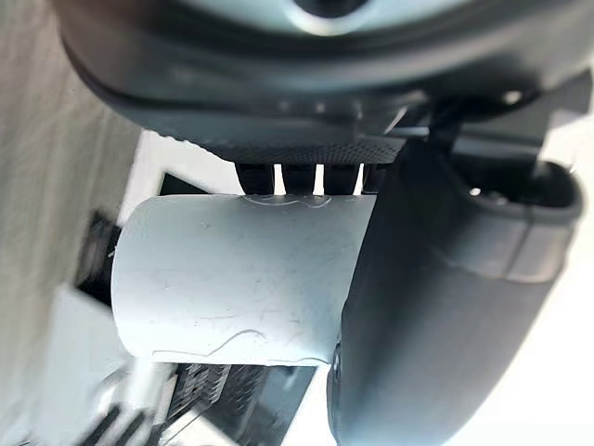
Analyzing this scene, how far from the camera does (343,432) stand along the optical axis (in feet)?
0.245

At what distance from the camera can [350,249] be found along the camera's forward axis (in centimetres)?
9.3

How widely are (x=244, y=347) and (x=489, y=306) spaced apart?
3.08 inches

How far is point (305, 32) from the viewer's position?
4.1 centimetres

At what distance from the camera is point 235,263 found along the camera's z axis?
0.095 m

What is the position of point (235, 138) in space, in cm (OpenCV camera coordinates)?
(-1.8, -2.4, 6.6)

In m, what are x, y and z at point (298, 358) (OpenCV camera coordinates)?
(-0.004, 0.041, 0.094)

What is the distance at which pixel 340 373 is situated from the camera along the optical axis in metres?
0.081

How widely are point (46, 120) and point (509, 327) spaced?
0.831 meters

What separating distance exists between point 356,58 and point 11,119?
2.573 ft

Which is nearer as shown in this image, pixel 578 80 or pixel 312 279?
pixel 578 80

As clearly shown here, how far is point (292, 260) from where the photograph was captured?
9.4 centimetres

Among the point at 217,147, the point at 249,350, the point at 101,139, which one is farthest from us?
the point at 101,139

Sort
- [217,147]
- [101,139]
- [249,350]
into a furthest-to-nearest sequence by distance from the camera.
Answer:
[101,139]
[249,350]
[217,147]

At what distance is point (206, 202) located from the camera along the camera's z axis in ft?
0.352

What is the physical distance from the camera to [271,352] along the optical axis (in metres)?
0.096

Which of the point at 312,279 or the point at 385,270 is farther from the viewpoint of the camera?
the point at 312,279

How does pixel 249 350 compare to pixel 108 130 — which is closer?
pixel 249 350

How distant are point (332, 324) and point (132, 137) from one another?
0.867 meters

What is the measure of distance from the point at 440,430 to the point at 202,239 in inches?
3.49

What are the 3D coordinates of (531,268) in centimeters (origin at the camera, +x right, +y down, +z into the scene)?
(3.4, 0.5, 4.3)

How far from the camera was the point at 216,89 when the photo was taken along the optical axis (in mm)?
52

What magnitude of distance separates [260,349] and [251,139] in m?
0.070
